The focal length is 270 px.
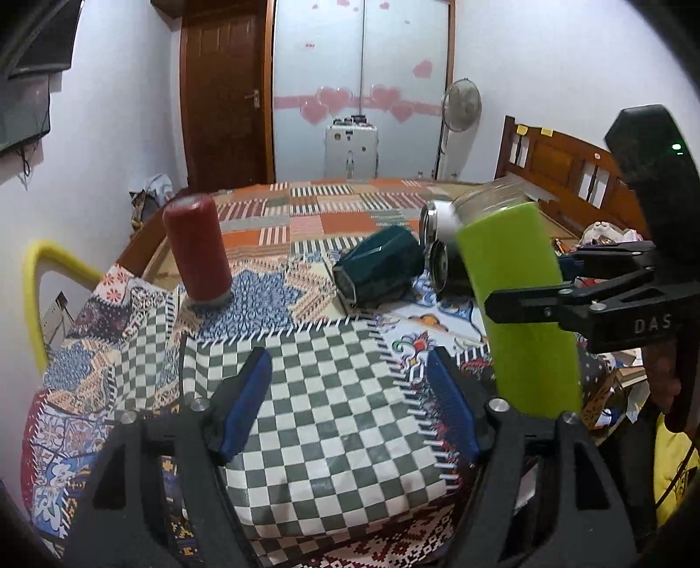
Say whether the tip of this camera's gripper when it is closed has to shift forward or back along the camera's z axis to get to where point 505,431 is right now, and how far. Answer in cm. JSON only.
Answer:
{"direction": "back", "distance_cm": 7.5}

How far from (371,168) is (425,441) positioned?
1.816 metres

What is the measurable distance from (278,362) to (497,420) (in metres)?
0.199

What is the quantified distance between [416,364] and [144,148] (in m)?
2.276

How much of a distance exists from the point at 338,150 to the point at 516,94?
128.8 cm

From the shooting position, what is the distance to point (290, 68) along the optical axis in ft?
4.926

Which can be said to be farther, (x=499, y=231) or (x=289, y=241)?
(x=289, y=241)

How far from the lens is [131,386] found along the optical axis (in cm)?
20.9

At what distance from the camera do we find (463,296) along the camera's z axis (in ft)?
1.001

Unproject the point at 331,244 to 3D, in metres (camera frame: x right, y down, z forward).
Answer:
(-0.055, -0.109, 0.776)

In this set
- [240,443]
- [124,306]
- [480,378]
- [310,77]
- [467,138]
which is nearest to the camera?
[240,443]

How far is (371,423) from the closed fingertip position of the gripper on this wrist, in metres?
0.088

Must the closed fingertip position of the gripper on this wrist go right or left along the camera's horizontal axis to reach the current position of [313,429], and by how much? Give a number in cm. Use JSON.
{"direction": "left", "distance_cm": 2.7}

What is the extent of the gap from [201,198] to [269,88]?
1907 millimetres

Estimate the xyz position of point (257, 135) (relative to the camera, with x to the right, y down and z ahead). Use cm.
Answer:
(-88.9, -140.1, 219.4)

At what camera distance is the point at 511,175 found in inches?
56.33

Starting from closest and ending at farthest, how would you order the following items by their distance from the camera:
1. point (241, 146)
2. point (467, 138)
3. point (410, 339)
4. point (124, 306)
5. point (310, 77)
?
point (410, 339)
point (124, 306)
point (310, 77)
point (467, 138)
point (241, 146)

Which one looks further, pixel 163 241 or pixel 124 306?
pixel 163 241

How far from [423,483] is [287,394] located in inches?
4.96

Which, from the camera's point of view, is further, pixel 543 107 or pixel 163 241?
pixel 543 107

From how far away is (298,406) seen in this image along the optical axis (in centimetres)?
19.1

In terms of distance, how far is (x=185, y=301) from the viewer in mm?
280

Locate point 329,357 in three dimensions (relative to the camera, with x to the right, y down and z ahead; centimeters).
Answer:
(-1.9, 6.8, 23.3)

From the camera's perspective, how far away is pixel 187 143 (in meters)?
2.026

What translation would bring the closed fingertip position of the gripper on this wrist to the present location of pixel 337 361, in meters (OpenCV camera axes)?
(-0.011, 0.036, 0.100)

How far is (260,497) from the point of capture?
125mm

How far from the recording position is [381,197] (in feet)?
3.690
